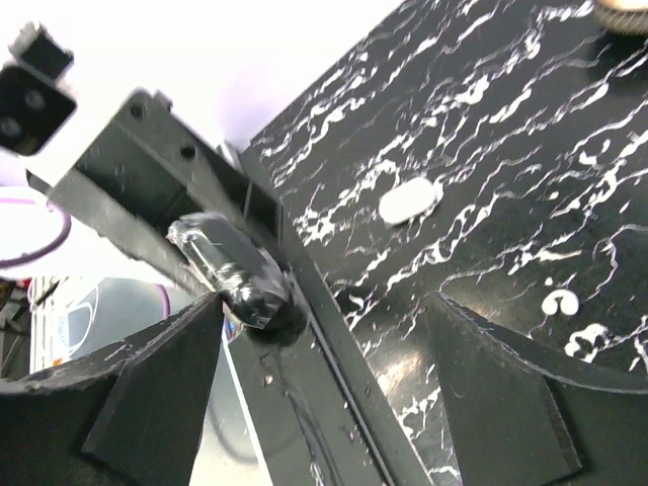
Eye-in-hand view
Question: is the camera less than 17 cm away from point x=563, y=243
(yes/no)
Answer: No.

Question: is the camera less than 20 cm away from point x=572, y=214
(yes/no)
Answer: No.

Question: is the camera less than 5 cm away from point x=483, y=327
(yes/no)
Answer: No.

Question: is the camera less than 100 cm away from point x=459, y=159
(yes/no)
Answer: Yes.

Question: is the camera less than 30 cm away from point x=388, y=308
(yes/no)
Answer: No.

